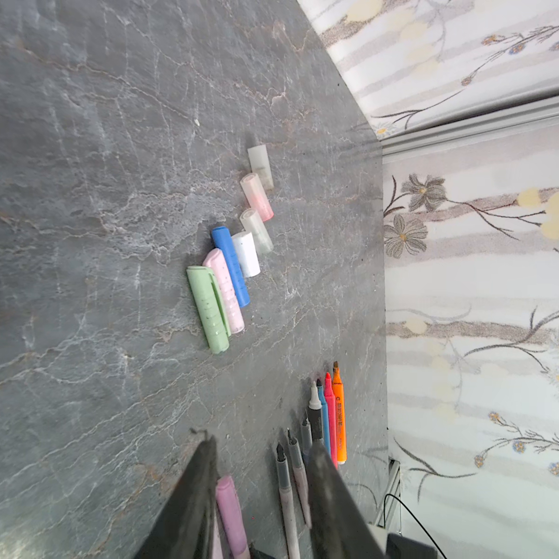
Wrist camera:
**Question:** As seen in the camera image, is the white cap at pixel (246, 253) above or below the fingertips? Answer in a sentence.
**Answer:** In the camera image, the white cap at pixel (246, 253) is above the fingertips.

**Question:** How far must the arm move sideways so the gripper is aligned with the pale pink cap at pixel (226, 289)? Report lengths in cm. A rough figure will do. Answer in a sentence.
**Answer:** To be in line with the pale pink cap at pixel (226, 289), the fingertips should slide 2 centimetres to the left.

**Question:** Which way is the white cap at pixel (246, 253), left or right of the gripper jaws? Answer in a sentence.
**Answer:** Aligning the TCP with the white cap at pixel (246, 253) requires a shift to the left.

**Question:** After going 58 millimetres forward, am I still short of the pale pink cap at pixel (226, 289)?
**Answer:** yep

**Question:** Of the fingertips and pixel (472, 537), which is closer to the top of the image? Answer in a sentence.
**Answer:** The fingertips are closer to the top edge than pixel (472, 537).

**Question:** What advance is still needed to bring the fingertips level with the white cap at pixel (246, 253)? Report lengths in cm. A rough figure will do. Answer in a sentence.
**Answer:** The forward offset of the white cap at pixel (246, 253) from the gripper's fingertips along the gripper's pointing direction is 16 centimetres.

